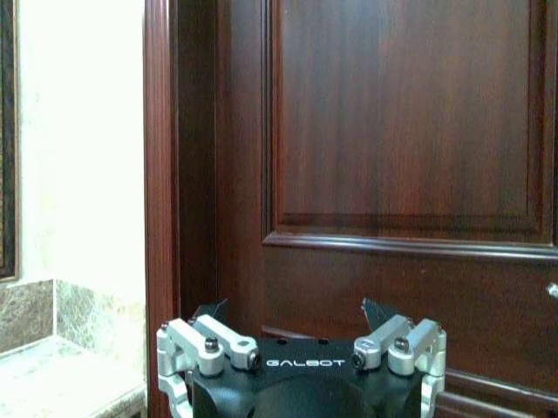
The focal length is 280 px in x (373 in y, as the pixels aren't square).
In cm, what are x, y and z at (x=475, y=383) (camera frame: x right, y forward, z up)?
(25.8, 36.8, -16.9)

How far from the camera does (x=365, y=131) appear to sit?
1.430 feet

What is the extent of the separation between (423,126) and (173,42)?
0.428 metres

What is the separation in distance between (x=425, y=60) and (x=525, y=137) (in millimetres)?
143

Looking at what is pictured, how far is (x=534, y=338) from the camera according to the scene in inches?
13.39

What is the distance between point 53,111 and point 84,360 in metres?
0.475

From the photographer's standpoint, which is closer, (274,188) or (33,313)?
(274,188)

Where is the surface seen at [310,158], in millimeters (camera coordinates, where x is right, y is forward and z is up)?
(51, 481, 72)

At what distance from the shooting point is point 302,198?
1.607ft

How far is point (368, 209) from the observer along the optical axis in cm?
43.6

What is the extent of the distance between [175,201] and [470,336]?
48.4 centimetres

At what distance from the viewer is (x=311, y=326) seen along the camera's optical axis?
1.589ft

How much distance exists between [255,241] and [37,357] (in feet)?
1.711

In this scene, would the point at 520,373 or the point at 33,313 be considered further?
the point at 33,313

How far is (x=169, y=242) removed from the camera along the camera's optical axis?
502mm

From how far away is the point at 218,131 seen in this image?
0.576 m

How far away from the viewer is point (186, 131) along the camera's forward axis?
20.43 inches

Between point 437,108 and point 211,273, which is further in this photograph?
point 211,273

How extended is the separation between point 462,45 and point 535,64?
0.266 feet

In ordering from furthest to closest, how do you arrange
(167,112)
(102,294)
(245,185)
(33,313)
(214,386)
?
1. (33,313)
2. (102,294)
3. (245,185)
4. (167,112)
5. (214,386)

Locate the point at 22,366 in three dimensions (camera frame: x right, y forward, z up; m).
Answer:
(-0.531, 0.576, -0.235)

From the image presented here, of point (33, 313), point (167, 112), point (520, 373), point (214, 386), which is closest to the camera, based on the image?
point (214, 386)

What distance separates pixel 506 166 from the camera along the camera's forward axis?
0.351 m
